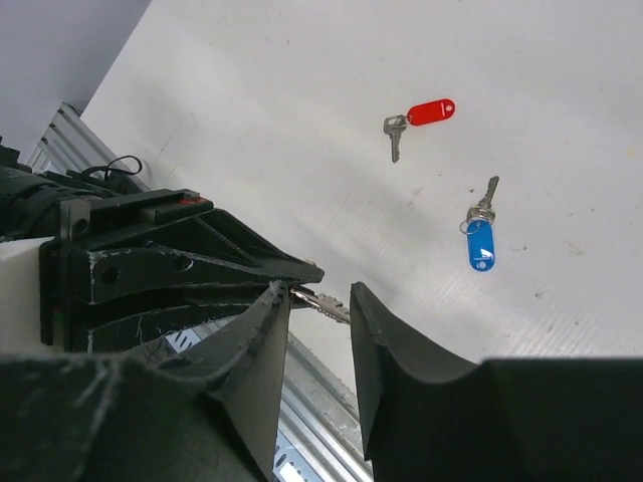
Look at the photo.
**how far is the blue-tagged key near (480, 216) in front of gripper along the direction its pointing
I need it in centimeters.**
Approx. 17.5 centimeters.

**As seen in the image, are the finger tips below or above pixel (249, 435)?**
Above.

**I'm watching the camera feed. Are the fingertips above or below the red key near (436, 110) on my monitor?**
Below.

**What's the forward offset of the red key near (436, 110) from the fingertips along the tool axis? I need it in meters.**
Approx. 0.282 meters.

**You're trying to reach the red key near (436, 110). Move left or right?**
Right.

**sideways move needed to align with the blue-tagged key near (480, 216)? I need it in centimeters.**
Right: 15.1 centimeters.

